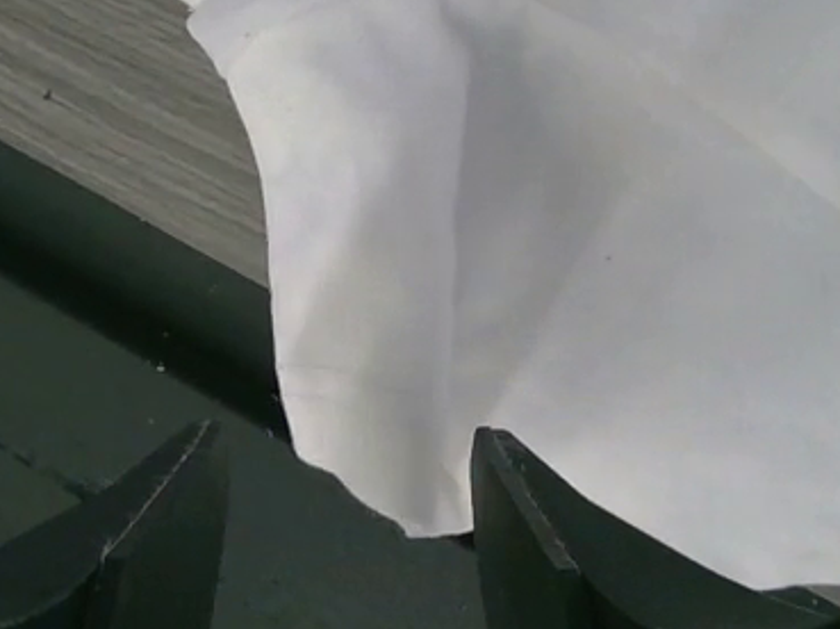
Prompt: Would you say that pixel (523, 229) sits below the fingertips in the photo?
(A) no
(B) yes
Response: A

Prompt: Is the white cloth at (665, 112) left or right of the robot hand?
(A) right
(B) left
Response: A

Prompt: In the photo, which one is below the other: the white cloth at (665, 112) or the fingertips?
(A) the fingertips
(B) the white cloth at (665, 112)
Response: A

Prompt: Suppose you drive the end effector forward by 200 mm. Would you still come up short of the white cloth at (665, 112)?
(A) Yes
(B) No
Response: B

